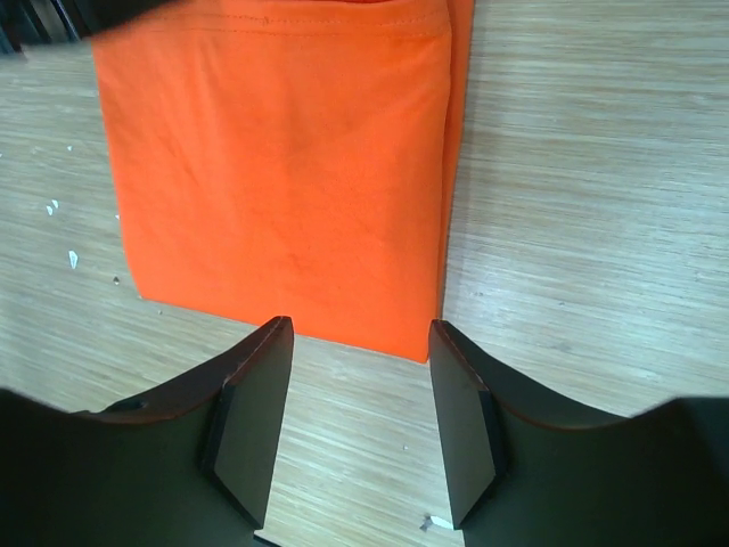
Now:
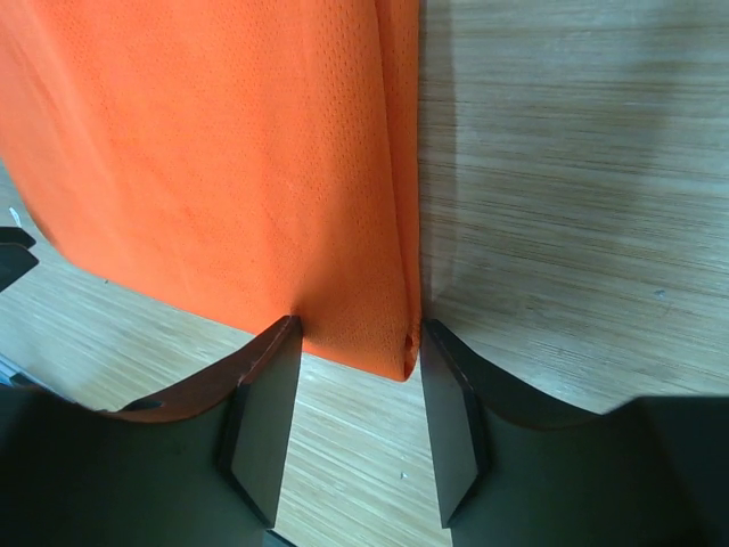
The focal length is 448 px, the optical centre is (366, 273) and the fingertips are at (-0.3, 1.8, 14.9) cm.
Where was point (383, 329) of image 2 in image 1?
[419, 327]
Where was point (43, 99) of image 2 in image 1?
[189, 179]
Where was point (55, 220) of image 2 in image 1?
[153, 260]
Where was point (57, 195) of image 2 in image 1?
[167, 242]
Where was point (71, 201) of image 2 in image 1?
[181, 247]
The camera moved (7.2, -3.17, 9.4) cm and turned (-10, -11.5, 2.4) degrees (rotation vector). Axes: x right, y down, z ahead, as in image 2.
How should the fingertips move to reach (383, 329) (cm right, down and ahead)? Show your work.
Match in image 1: (419, 327)
Lens distortion: small
Without the rotation = (419, 327) rotated by (10, 11.5, -2.4) degrees = (514, 245)
Shift in x = 514 - 383 = 131 px
Pixels from centre = 514 - 366 = 148 px
Depth = (focal length * move right - pixels from centre * move ahead) / shift = (448 * 7.2 - 148 * 9.4) / 131 = (3225.6 - 1391.2) / 131 = 1834.4 / 131 = 14.0 cm
Right of the camera = (x - centre x) * depth / focal length = (383 - 366) * 14.0 / 448 = 0.5 cm
Down from the camera = (y - centre y) * depth / focal length = (329 - 273) * 14.0 / 448 = 1.8 cm
Offset = (right, down, depth) - fingertips = (0.5, 1.8, 14.0) - (-0.3, 1.8, 14.9) = (0.8, 0.0, -0.9) cm
Would the fingertips close on that exact spot? yes
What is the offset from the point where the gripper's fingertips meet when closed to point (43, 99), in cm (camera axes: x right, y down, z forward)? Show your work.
Match in image 1: (189, 179)
Lens distortion: small
Without the rotation = (189, 179) rotated by (10, 11.5, -2.4) degrees = (275, 107)
Shift in x = 275 - 43 = 232 px
Pixels from centre = 275 - 366 = -91 px
Depth = (focal length * move right - pixels from centre * move ahead) / shift = (448 * 7.2 - (-91) * 9.4) / 232 = (3225.6 - (-855.4)) / 232 = 4081 / 232 = 17.6 cm
Right of the camera ≈ -12.9 cm
Down from the camera ≈ -6.9 cm
Offset = (right, down, depth) - fingertips = (-12.9, -6.9, 17.6) - (-0.3, 1.8, 14.9) = (-12.6, -8.7, 2.7) cm
Would the fingertips close on that exact spot? no
